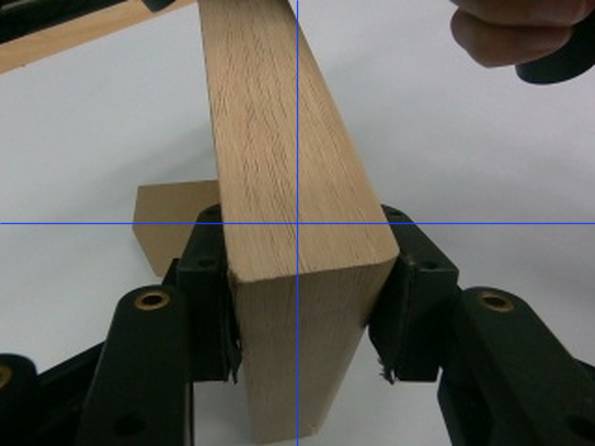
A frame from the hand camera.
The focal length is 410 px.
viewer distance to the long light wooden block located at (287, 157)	2.8 in
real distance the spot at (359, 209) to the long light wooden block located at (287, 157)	0.6 in
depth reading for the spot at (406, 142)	10.7 in
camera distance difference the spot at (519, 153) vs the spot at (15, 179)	1.5 in
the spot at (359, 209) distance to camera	2.7 in
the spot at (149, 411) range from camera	1.9 in
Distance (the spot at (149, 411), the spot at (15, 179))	9.7 in
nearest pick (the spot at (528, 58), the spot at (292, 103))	the spot at (292, 103)
